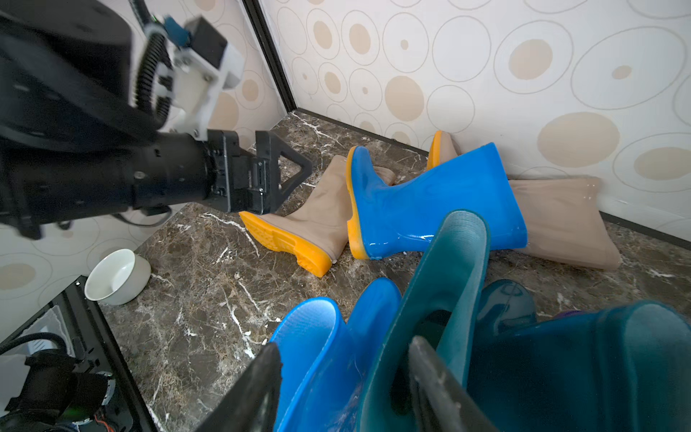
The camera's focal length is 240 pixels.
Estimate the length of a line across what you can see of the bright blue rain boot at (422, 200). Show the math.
Real size ~ 26.3 cm
Opposite edges: (351, 203), (514, 198)
Size in the image = sqrt((514 - 351)**2 + (203 - 198)**2) = 163 px
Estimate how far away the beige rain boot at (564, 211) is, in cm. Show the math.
Real size ~ 13.9 cm
Opposite edges: (563, 178), (566, 263)
Size in the image = sqrt((566 - 563)**2 + (263 - 178)**2) = 85 px
Depth = focal length * real size / size in the image = 240 * 13.9 / 85 = 39.2 cm
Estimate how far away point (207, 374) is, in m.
0.42
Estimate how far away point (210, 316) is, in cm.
47.5
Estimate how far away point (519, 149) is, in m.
0.49
